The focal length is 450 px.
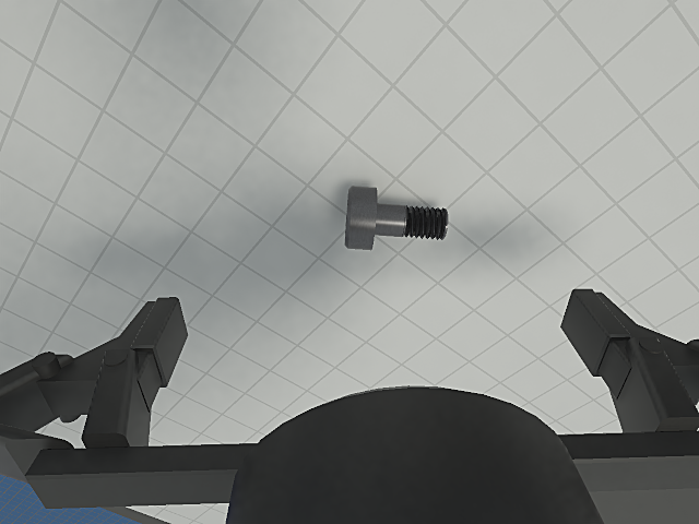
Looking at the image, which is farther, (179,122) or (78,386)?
(179,122)

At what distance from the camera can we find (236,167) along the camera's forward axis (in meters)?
0.165

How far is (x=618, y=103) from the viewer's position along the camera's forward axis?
0.489 feet

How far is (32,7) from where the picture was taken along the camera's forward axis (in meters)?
0.136

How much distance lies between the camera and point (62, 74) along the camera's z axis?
0.147 metres

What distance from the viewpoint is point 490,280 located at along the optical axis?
0.628 ft

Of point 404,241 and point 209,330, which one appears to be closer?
point 404,241

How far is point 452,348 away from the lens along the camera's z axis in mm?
215

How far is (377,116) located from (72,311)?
164mm

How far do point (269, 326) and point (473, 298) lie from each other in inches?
3.70

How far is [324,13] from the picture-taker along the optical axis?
0.446ft

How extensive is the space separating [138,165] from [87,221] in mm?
36

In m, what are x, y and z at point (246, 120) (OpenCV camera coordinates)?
(-0.036, -0.049, 0.155)

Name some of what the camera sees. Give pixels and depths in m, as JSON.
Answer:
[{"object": "bolt", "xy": [388, 219], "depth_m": 0.157}]

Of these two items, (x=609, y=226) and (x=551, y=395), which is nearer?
(x=609, y=226)

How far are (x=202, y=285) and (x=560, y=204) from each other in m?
0.151

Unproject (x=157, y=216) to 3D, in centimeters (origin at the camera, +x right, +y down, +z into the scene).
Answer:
(-7.6, -1.8, 17.7)

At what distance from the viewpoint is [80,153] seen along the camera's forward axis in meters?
0.163
